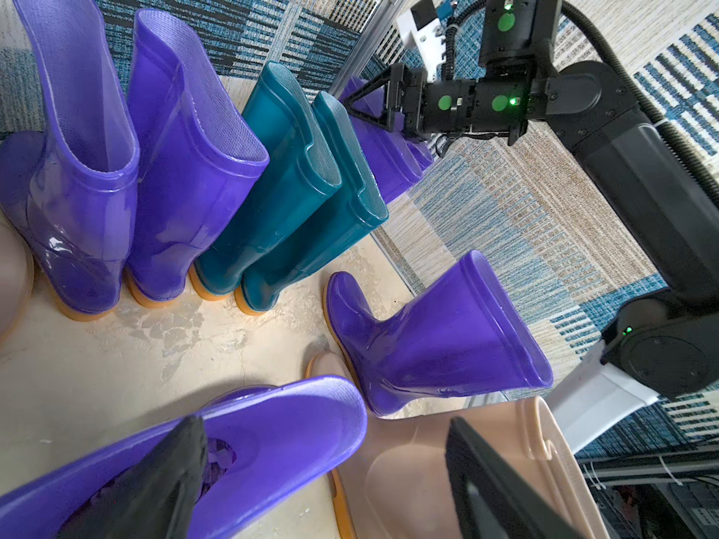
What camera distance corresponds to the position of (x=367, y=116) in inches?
15.24

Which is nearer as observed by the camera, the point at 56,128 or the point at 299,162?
the point at 56,128

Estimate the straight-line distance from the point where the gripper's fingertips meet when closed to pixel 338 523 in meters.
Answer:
0.392

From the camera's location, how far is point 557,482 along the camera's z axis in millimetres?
273

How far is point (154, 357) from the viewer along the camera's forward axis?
0.343 meters

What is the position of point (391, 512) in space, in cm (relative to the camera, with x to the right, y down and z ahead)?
(3.4, 25.3, 34.8)

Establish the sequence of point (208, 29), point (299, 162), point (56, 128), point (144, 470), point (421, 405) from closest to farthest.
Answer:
point (144, 470)
point (56, 128)
point (299, 162)
point (208, 29)
point (421, 405)

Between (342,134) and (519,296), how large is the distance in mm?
584

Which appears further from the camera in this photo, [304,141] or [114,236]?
[304,141]

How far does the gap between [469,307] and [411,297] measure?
400mm

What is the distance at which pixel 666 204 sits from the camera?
0.313 meters

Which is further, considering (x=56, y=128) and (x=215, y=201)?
(x=215, y=201)

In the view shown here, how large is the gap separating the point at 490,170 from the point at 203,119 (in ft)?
2.016

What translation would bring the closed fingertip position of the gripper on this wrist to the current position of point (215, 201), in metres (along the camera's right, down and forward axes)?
(-0.104, -0.098, 0.129)

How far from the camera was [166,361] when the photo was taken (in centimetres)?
35.0

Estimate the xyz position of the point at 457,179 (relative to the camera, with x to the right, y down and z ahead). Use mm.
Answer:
(219, -192, 710)

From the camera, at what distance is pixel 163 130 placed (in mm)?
221

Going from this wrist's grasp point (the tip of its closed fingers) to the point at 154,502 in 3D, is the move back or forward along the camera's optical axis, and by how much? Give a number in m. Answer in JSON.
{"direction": "back", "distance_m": 0.030}

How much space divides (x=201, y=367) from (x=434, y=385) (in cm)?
30.0

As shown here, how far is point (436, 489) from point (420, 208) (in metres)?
0.584

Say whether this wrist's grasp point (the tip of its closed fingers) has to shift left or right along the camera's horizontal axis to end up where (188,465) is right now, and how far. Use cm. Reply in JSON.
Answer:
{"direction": "left", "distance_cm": 3.7}

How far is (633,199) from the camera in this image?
1.059 ft

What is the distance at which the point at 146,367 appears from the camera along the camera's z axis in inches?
13.13

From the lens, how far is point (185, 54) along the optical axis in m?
0.217

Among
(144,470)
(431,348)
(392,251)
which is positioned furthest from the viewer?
(392,251)

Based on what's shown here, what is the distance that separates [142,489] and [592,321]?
31.08 inches

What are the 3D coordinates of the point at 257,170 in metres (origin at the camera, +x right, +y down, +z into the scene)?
(-0.076, -0.069, 0.215)
